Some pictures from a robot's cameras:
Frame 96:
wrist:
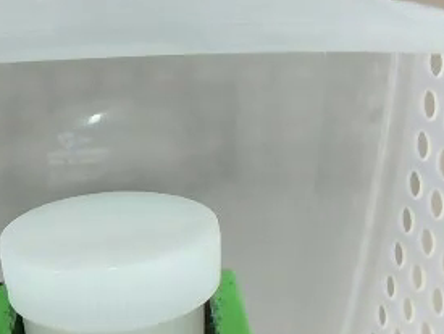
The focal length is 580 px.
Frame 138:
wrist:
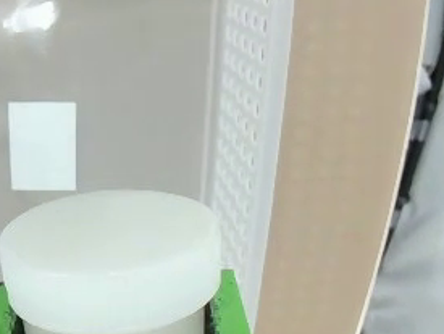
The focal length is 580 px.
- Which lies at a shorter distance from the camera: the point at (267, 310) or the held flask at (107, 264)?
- the held flask at (107, 264)
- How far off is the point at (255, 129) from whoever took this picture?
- about 25.6 cm
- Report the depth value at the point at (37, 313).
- about 11.9 cm
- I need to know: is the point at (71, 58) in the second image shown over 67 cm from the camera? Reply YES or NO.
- NO
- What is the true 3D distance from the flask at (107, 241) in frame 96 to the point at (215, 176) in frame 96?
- about 4.7 cm
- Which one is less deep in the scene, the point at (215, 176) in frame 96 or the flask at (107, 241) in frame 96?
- the flask at (107, 241) in frame 96
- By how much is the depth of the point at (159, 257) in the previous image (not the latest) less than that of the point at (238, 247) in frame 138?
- 16.0 cm
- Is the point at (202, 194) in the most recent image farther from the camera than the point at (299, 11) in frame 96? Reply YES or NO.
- YES
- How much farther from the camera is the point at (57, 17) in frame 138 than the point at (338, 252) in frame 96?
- 8.7 cm
